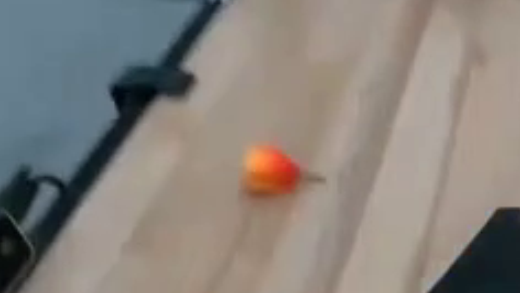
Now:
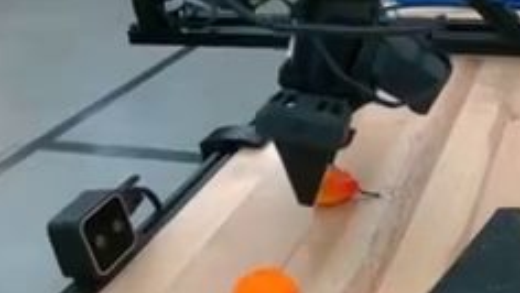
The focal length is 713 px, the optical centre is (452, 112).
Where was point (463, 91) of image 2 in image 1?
[421, 19]
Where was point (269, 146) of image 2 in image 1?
[192, 96]
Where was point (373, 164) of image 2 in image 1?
[315, 130]
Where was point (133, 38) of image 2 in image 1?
out of view
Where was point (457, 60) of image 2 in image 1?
out of view
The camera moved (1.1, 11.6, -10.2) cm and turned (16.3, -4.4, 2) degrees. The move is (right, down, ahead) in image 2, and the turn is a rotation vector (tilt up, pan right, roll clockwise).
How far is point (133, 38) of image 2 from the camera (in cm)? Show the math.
Same point in image 1: out of view, so can't triangulate
Depth: about 90.6 cm
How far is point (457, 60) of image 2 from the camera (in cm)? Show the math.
Same point in image 1: out of view, so can't triangulate
Depth: about 80.9 cm
